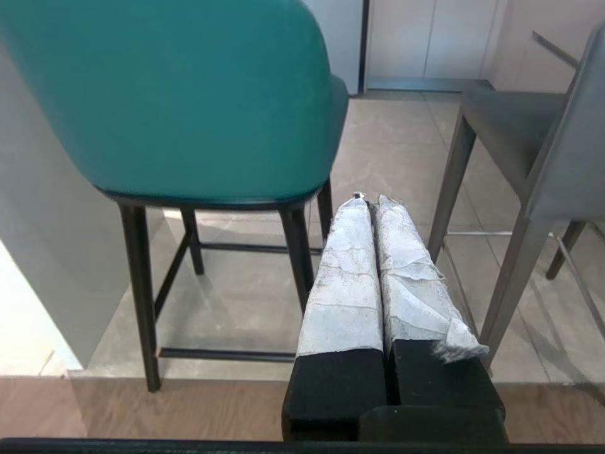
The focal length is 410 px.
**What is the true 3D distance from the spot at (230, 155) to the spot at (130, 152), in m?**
0.126m.

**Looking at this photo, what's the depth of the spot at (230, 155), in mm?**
519mm.

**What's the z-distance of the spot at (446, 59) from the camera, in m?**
2.187m.

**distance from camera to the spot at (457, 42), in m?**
2.126m.

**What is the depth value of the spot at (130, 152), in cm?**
52.9cm.

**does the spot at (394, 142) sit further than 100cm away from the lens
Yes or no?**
Yes.

